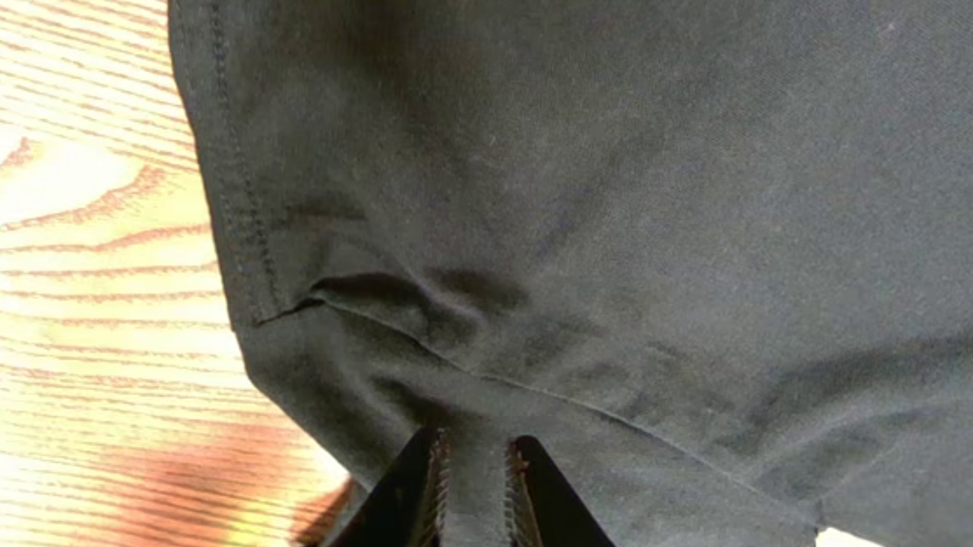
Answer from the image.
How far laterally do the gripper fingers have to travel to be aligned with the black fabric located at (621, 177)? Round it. right 4 cm
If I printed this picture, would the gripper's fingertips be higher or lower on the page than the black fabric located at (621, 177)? lower
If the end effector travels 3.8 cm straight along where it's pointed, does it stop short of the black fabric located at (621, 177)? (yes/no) yes
